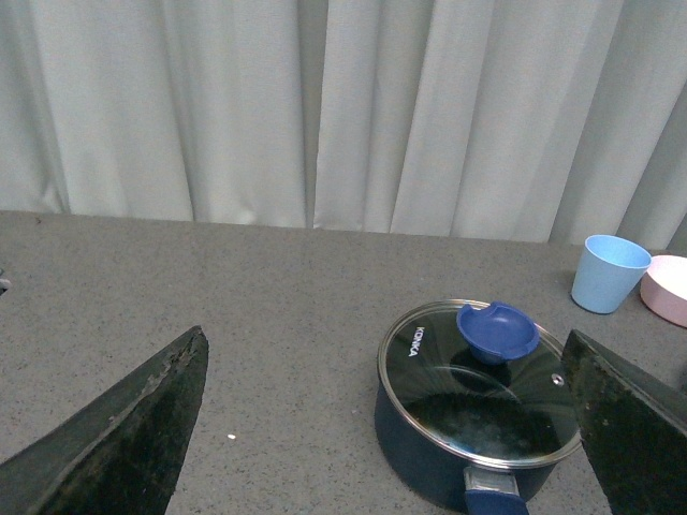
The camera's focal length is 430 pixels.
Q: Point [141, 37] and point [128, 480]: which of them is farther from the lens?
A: point [141, 37]
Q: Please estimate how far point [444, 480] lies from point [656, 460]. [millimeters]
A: 274
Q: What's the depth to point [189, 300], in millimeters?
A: 531
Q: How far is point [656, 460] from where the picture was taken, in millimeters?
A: 73
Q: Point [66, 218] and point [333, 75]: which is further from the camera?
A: point [66, 218]
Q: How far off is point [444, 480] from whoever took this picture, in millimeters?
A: 315
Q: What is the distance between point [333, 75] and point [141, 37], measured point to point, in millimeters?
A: 253
